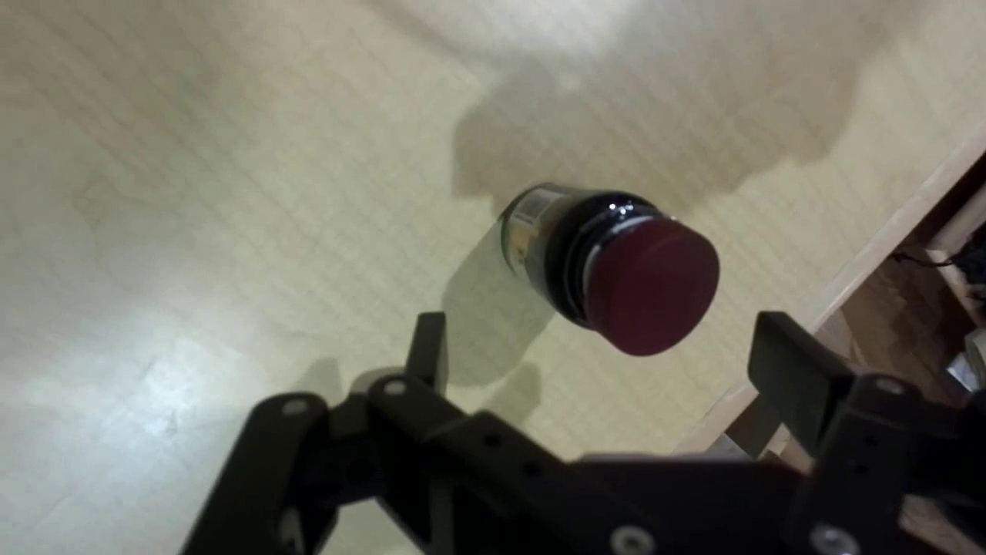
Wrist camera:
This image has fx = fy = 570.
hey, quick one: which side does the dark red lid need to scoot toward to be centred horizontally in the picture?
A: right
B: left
B: left
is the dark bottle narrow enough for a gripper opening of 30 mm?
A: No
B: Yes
A: No
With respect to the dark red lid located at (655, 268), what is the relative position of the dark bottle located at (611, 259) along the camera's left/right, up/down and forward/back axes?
12 mm to the left / 3 mm up / 2 mm forward.
